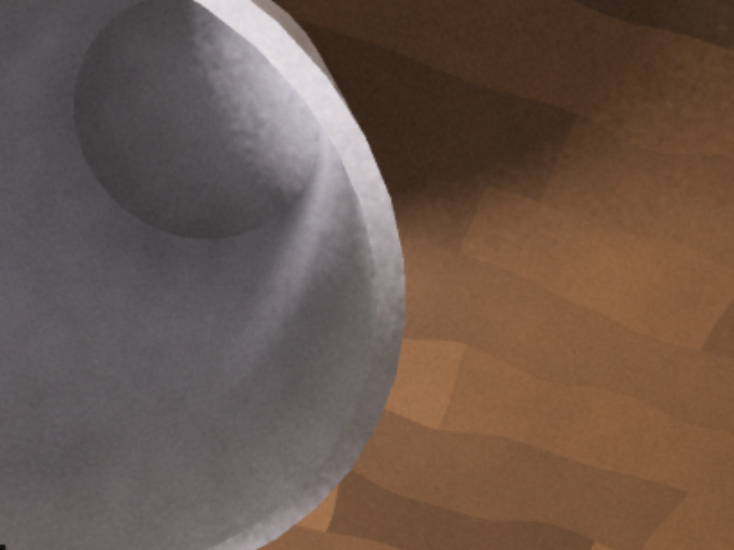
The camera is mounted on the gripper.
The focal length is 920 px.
pixel (455, 130) depth (from camera) - 0.183 m.
nearest to cam (pixel (264, 139)|pixel (22, 262)) - Pixel (22, 262).
depth at the cup near (82, 249) - 0.166 m.
pixel (264, 139) ↔ the cup near (82, 249) distance - 0.040 m.
